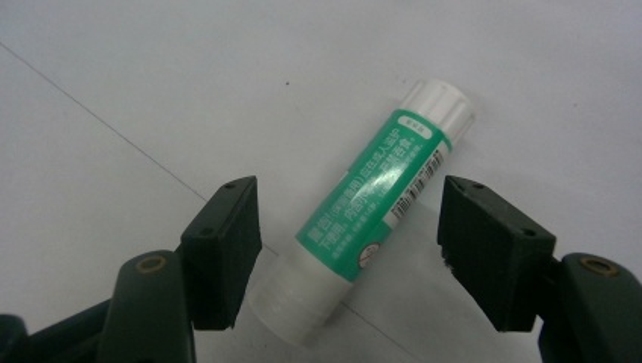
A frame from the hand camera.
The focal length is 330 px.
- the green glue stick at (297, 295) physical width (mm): 22
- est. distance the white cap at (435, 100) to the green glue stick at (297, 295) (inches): 3.0
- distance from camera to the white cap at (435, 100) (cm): 10.6
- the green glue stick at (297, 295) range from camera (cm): 10.0
